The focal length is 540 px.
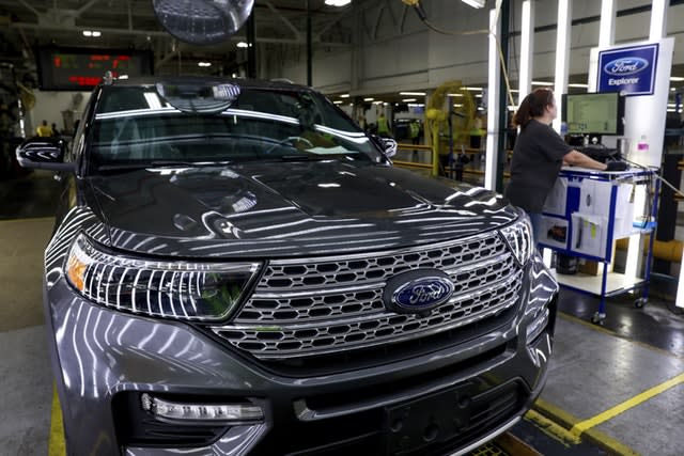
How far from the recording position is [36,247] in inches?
228

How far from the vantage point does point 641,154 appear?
425cm

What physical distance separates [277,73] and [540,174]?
75.6 ft

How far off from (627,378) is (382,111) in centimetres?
2543

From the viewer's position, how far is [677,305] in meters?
3.95

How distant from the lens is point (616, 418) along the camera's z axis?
8.09ft

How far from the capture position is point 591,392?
2.70 meters

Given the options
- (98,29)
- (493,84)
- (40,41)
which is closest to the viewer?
(493,84)

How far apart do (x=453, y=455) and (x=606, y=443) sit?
1.07m

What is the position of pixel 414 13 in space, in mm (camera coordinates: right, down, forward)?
(2237, -6663, 16719)

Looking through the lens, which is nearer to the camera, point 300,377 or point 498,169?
point 300,377

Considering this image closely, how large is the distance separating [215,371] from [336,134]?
5.73 ft

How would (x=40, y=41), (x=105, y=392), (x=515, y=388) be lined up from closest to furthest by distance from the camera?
1. (x=105, y=392)
2. (x=515, y=388)
3. (x=40, y=41)

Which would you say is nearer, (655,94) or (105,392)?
(105,392)

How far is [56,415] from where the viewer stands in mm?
2494

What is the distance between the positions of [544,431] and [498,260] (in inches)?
46.4

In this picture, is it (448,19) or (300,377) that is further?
(448,19)

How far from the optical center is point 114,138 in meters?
2.39

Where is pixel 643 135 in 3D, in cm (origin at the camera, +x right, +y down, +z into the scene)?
(236, -73, 421)

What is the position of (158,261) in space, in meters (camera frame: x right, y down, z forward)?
(-0.46, 0.08, 1.36)

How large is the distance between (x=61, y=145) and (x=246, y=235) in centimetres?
175

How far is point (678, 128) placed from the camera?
14.4ft

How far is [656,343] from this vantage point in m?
3.48
